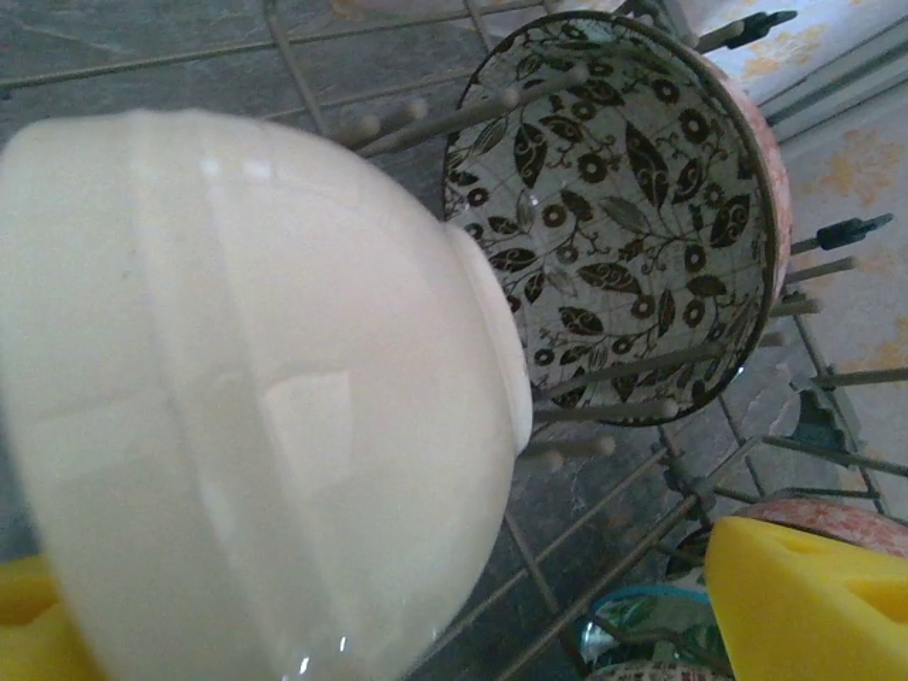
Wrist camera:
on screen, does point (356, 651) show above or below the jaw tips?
In the image, point (356, 651) is below the jaw tips.

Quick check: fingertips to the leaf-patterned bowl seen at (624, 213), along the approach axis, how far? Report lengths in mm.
I'd say 130 millimeters.

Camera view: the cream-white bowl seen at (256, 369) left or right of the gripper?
Left.

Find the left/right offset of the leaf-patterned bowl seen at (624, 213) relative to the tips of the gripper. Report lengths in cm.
5.9 centimeters right.

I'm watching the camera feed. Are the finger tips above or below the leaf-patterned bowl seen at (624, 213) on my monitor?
In the image, the finger tips are below the leaf-patterned bowl seen at (624, 213).

